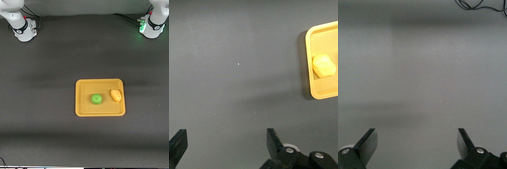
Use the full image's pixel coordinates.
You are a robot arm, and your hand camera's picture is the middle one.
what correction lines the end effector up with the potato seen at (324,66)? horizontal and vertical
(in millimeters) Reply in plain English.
310 mm right and 103 mm up, roughly.
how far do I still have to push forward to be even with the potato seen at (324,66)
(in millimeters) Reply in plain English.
307 mm in the pointing direction.
